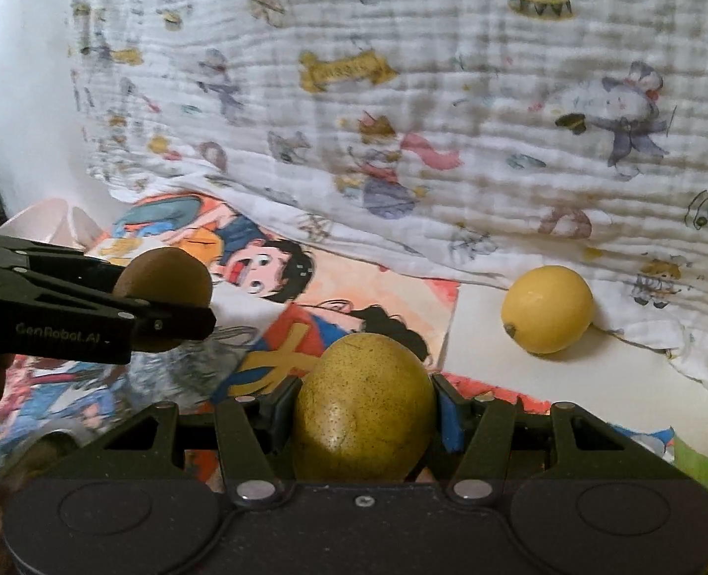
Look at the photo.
range to pixel (441,359): 8.8 inches
distance from camera to pixel (107,342): 4.7 inches
farther from camera (pixel (665,299) vs pixel (122,311)): Pixel (665,299)
depth excess of pixel (321,239) over pixel (549,225): 3.1 inches
distance between pixel (336,275) and pixel (107,342): 7.5 inches
distance camera to pixel (336,275): 11.4 inches
